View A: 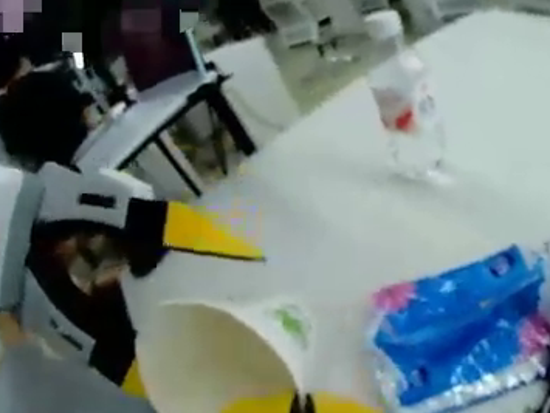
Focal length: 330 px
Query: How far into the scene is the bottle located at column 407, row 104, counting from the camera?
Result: ~273 mm
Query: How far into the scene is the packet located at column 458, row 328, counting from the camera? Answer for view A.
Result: ~176 mm
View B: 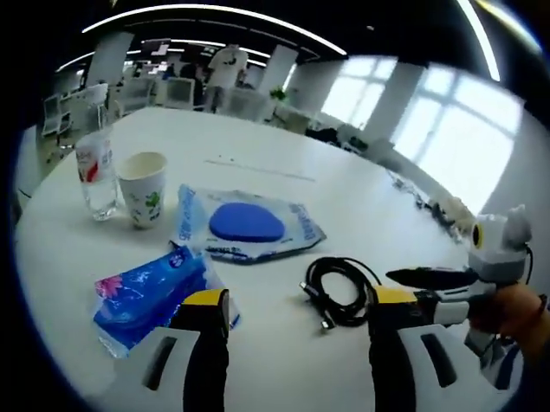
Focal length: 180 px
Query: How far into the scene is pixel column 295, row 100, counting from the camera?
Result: ~5114 mm
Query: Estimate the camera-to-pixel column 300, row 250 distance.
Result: ~267 mm
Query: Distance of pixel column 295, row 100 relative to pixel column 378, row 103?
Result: ~3265 mm
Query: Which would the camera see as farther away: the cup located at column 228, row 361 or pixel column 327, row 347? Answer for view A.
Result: Pixel column 327, row 347
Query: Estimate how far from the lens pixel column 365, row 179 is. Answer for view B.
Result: ~724 mm
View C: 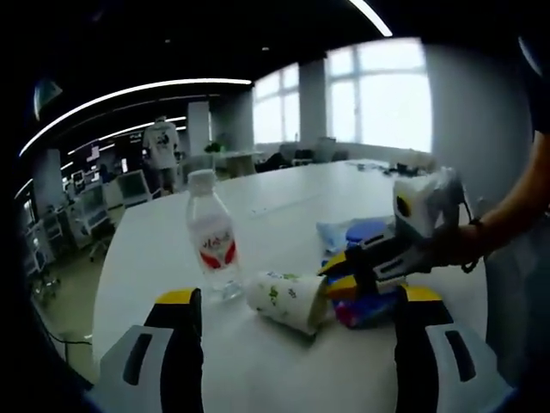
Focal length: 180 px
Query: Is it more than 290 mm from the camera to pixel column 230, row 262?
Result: No
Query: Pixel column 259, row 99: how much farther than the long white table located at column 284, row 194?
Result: ~3165 mm
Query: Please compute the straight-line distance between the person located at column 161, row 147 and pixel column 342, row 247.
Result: ~2562 mm
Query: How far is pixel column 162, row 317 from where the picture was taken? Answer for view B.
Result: ~120 mm
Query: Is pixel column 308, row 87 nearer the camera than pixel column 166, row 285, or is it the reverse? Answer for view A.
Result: Pixel column 166, row 285
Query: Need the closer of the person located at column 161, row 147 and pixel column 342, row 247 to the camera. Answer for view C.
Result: Pixel column 342, row 247
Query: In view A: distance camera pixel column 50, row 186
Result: ~146 mm
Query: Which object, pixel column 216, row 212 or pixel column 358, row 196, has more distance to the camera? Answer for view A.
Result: Pixel column 216, row 212
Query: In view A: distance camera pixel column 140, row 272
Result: ~442 mm
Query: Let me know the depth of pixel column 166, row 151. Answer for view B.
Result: ~384 mm
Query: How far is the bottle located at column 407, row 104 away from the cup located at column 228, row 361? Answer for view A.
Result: ~260 mm
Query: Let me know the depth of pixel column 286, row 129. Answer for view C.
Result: ~3548 mm
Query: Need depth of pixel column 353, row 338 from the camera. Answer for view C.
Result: ~168 mm
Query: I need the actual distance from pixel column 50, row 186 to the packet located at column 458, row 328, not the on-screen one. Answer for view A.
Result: ~257 mm
